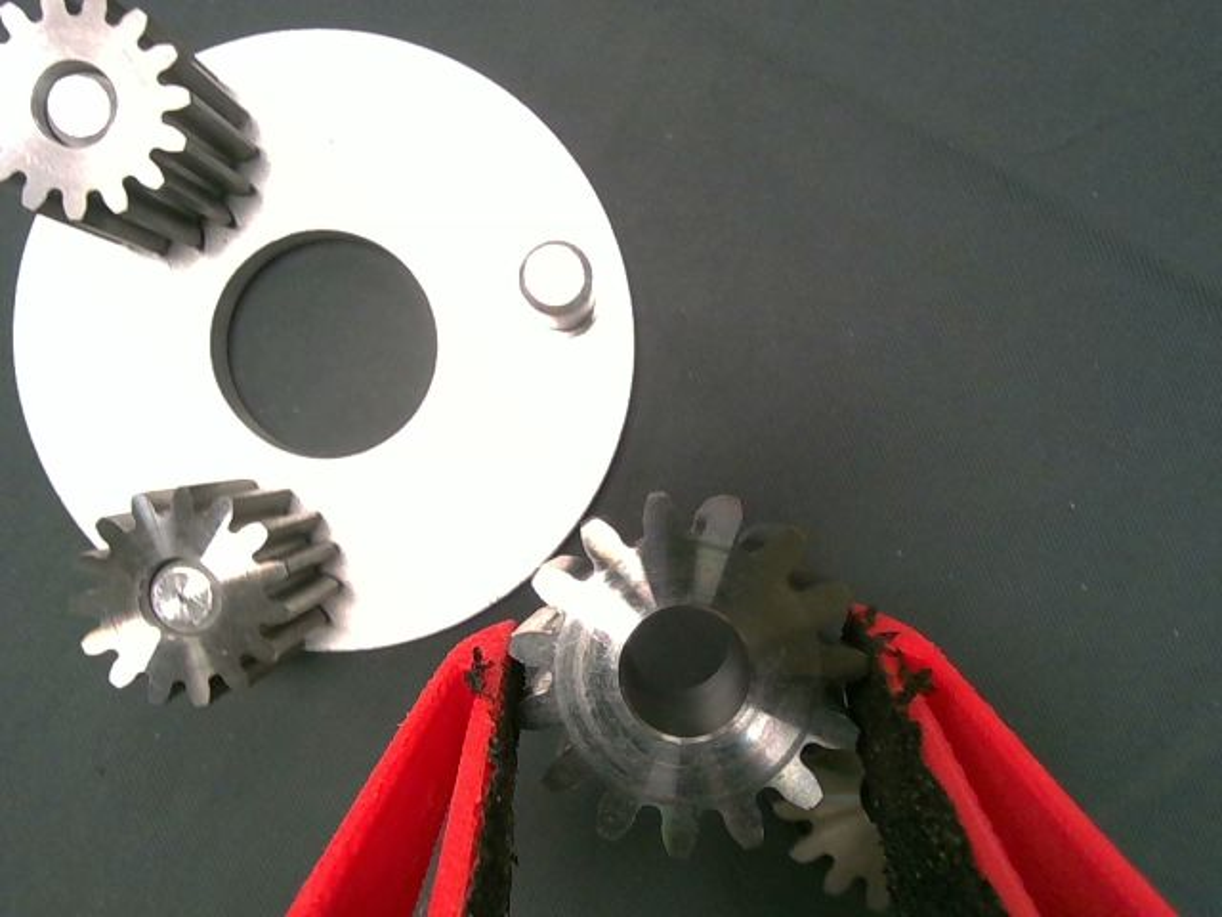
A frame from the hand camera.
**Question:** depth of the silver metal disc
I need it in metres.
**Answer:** 0.164

